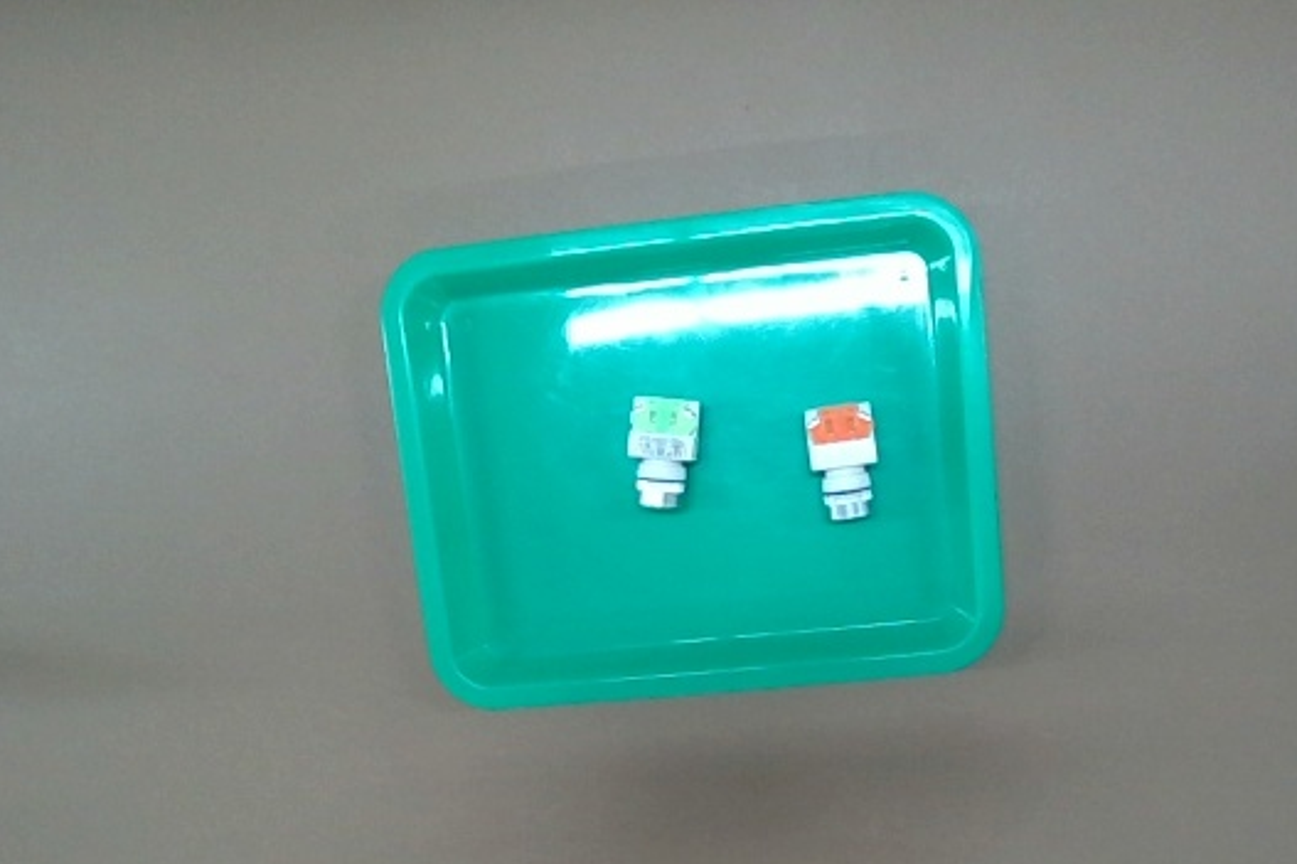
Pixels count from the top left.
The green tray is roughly 32.7 cm across.
